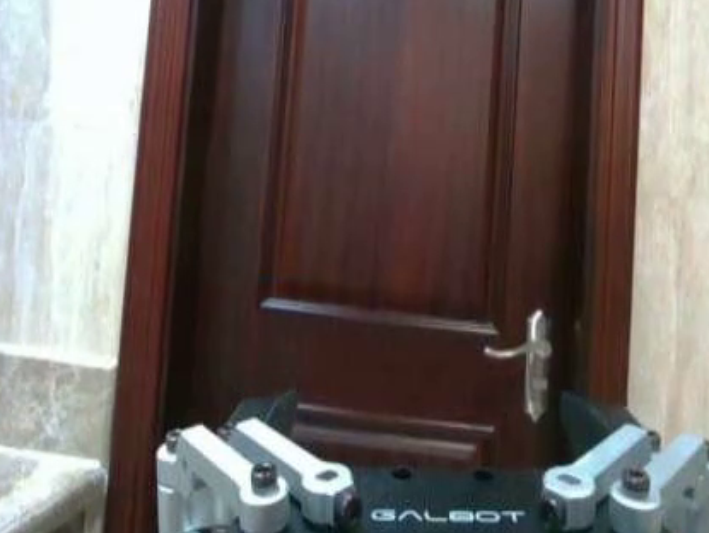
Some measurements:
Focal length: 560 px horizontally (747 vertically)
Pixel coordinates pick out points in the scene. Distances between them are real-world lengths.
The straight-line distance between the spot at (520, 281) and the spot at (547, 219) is 9.8 cm.
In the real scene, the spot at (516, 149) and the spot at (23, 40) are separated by 86.1 cm, point to point.
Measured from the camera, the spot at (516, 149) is 98.8 cm away.
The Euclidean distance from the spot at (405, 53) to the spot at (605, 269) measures 45.1 cm.
